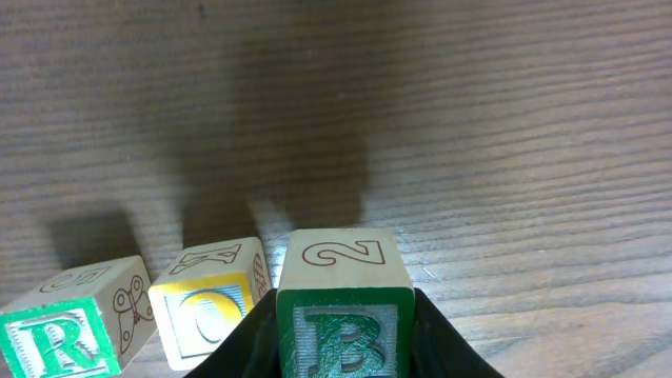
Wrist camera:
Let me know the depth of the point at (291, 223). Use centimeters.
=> 13.0 centimeters.
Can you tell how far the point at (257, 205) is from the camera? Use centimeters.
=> 12.8 centimeters.
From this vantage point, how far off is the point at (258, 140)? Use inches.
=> 4.8 inches.
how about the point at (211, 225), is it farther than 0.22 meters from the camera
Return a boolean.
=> False
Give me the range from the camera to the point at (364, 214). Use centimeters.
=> 13.2 centimeters.
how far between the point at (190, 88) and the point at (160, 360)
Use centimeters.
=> 10.8 centimeters.
